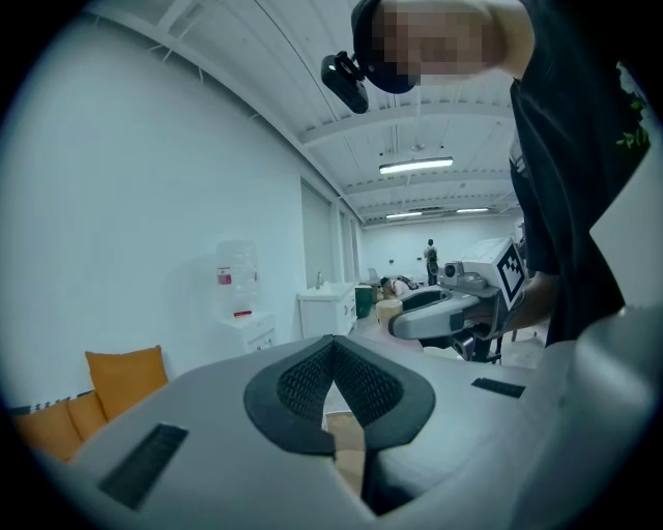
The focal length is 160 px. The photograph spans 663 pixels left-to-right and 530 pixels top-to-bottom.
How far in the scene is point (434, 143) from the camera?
6.359 feet

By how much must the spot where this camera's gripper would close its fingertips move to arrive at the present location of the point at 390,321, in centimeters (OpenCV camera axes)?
(5.3, 0.8, 4.7)

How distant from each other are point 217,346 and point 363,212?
5.221m

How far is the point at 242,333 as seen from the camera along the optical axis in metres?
0.797

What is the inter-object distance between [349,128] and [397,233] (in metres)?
4.392

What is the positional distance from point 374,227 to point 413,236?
4.877ft

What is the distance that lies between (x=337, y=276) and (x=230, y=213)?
289.5 cm

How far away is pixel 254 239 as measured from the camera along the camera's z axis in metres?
1.362

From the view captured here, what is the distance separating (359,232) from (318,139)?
13.024ft

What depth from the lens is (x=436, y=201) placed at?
174.65 inches

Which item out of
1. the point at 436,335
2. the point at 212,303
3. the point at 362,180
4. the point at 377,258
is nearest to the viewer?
the point at 436,335

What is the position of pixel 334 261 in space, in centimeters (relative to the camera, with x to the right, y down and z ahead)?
(1.6, -7.9, 376.9)

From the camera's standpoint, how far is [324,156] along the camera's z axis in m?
2.450

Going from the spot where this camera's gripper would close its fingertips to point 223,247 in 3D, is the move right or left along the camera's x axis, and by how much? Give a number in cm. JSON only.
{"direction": "left", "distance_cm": 70.2}

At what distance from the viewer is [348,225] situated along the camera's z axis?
15.345 feet

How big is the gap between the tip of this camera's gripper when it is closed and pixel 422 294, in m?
0.145

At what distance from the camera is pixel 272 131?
5.121 ft

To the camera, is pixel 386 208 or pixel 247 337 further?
pixel 386 208

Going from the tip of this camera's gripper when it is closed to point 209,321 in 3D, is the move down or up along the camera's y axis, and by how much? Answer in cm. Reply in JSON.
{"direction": "down", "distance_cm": 34.6}

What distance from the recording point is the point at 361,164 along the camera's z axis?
2.713 metres

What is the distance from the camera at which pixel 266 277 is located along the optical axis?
58.37 inches

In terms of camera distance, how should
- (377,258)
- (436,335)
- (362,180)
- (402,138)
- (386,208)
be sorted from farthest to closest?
(377,258) > (386,208) > (362,180) > (402,138) > (436,335)

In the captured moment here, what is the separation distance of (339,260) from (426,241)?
3.611 meters

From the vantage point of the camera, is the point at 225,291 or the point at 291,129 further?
the point at 291,129

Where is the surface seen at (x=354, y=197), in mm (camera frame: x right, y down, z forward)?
(622, -1969, 4310)

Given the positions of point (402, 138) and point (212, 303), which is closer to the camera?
point (212, 303)

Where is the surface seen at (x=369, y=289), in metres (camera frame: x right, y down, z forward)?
(0.718, 0.496, 3.058)
